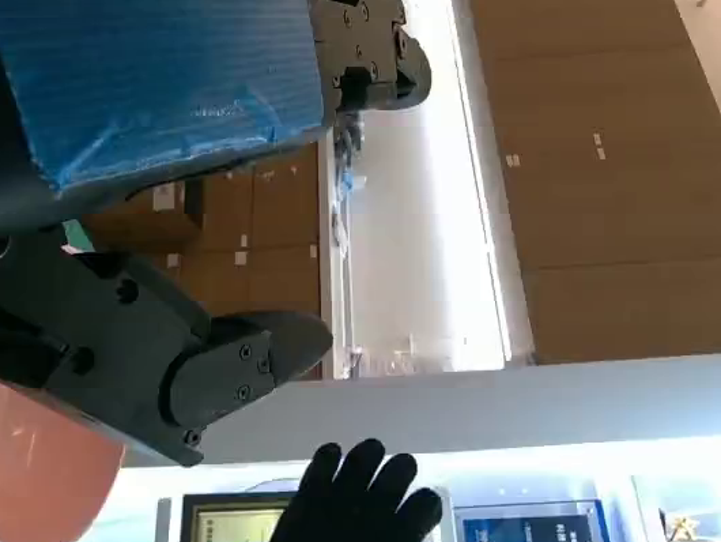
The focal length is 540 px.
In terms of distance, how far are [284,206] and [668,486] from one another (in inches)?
58.41

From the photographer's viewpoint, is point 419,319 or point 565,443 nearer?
point 565,443

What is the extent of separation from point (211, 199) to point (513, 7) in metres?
1.44

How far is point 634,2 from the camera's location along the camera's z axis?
2.11 metres

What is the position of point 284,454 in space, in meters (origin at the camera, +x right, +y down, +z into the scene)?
(-0.130, 0.313, 0.913)

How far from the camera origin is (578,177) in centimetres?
181.8

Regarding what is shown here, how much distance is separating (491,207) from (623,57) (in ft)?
2.52

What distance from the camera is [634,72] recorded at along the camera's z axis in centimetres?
197.2

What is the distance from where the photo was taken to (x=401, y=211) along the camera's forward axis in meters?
2.20

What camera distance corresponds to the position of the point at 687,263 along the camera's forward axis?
1.66 metres

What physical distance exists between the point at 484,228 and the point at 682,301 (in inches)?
26.03

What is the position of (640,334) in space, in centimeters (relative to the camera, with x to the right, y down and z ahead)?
(81.8, 18.5, 158.9)

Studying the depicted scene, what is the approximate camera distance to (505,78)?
2.01 metres

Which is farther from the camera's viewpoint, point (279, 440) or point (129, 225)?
point (129, 225)

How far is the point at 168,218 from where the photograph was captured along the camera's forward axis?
1.82 meters

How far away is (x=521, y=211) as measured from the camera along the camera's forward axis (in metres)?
1.79

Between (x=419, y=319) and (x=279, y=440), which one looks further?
(x=419, y=319)

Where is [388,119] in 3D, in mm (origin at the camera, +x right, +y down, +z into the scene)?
(123, -680, 2385)

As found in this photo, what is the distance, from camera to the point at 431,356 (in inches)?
77.08

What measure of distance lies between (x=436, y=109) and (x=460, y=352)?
3.596 ft

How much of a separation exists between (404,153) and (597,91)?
775 millimetres
